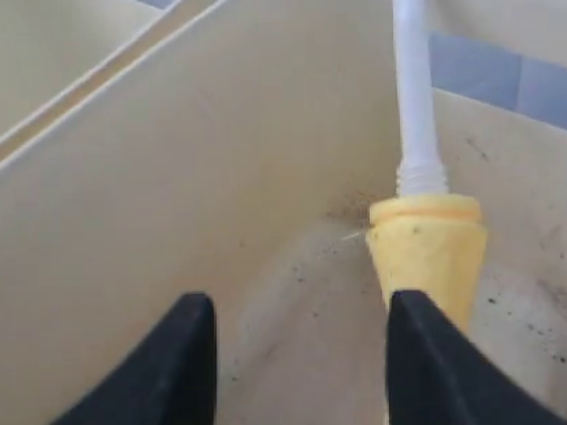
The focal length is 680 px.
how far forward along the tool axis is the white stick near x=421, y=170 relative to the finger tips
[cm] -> around 11.7 centimetres
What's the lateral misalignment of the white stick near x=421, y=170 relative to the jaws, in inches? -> right by 1.7 inches
